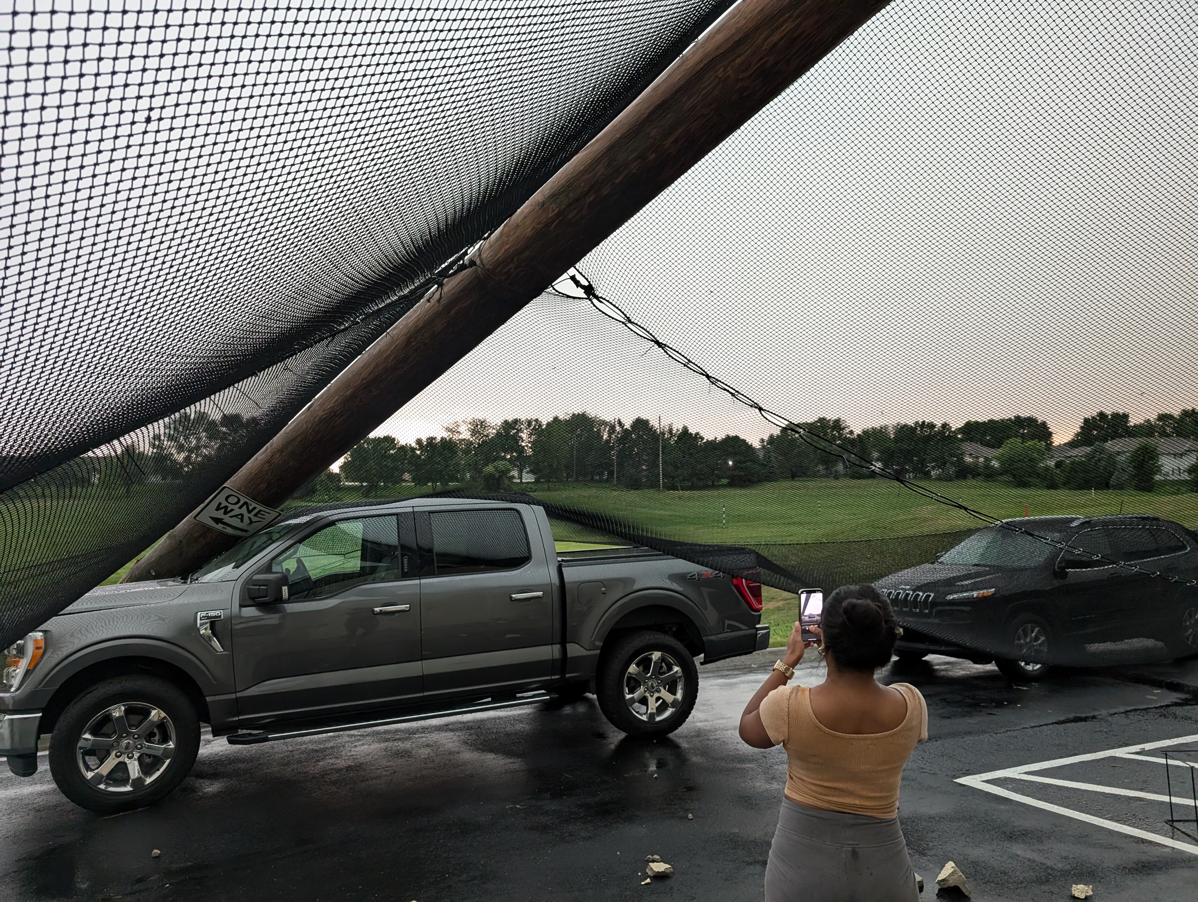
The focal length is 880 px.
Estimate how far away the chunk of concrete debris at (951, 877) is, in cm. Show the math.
Edge pixels: (947, 861), (970, 897)
Real span: about 20.1 cm
Span in the image = sqrt((970 - 947)^2 + (897 - 861)^2) = 43 px
Depth = focal length * real span / span in the image = 880 * 20.1 / 43 = 411.3 cm
